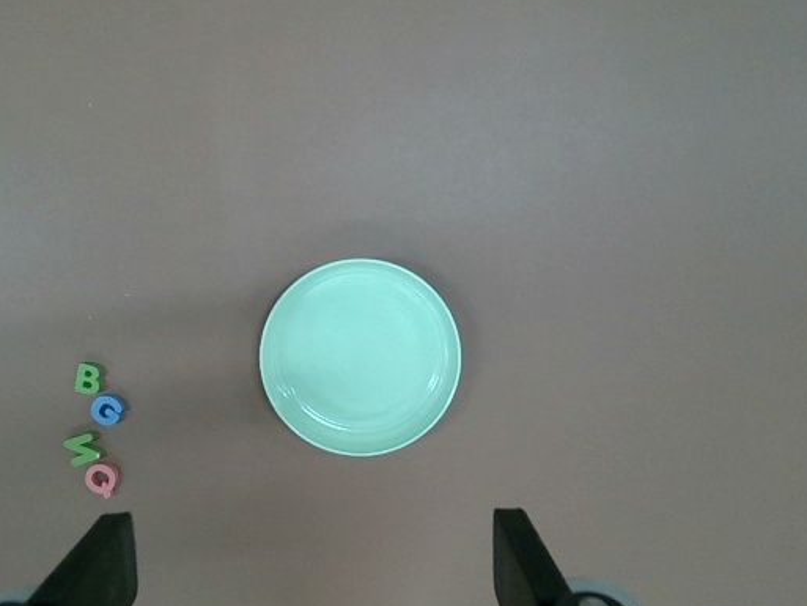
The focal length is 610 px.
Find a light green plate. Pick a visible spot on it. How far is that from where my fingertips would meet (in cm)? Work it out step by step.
Where the fingertips would meet: pixel (314, 521), depth ≈ 16.4 cm
Light green plate: pixel (361, 358), depth ≈ 62.1 cm
Ahead = object depth − fingertip depth = 62.1 − 16.4 = 45.7 cm
Right of the fingertips ≈ 1.8 cm
Down from the fingertips ≈ -0.1 cm
Distance = √(ahead² + right² + down²) = √(45.7² + 1.8² + (-0.1)²) = 45.7 cm
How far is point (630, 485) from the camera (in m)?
0.639
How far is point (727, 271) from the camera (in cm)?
60.8
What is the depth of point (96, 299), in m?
0.619
